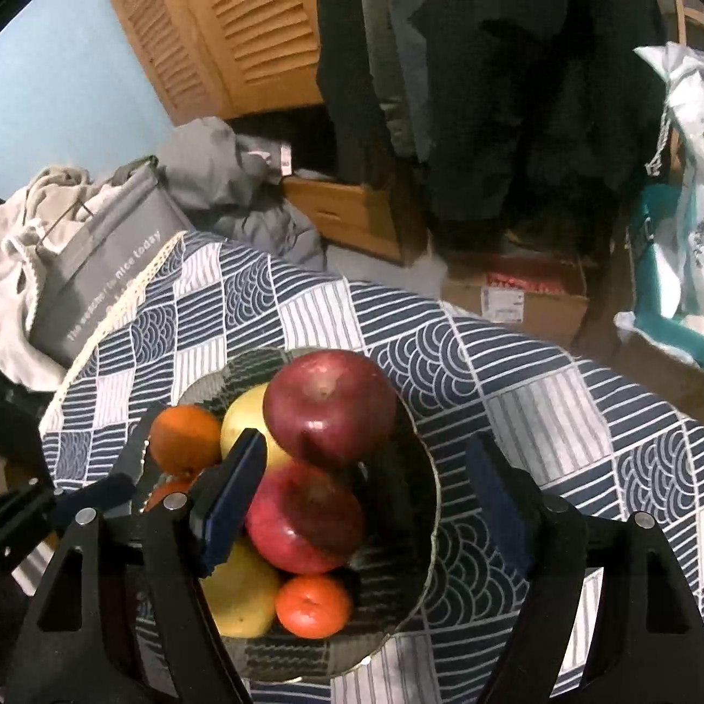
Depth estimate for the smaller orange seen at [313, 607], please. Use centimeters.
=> 14.7
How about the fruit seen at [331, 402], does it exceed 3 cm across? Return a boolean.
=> true
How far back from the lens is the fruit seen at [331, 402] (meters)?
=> 0.161
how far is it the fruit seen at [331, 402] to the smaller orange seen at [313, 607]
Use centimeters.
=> 12.2
